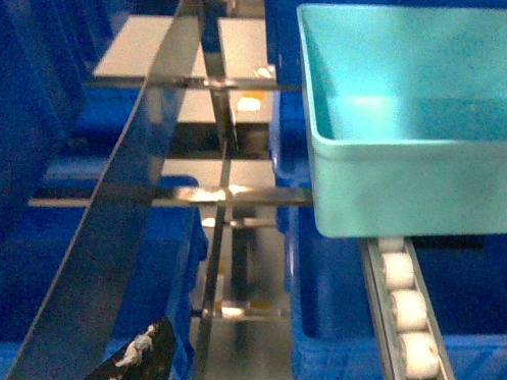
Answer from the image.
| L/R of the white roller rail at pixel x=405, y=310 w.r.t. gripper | Right |
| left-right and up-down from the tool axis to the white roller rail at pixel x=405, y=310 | 2 inches to the right / 5 inches down |
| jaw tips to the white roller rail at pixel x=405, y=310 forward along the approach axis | 6 inches |
